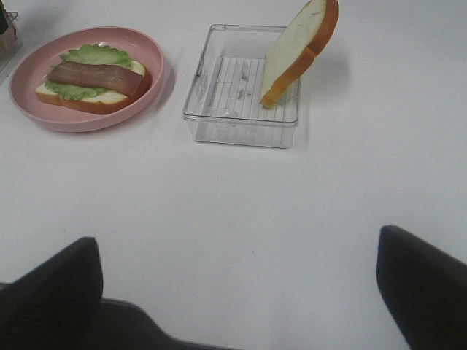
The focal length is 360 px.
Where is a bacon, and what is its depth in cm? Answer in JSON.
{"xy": [117, 78], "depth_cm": 47.1}
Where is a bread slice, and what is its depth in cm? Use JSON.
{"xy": [305, 36], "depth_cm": 41.8}
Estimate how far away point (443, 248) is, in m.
0.349
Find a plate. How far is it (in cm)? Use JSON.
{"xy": [30, 74], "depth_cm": 51.7}
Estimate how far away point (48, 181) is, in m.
0.423
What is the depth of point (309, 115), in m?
0.468
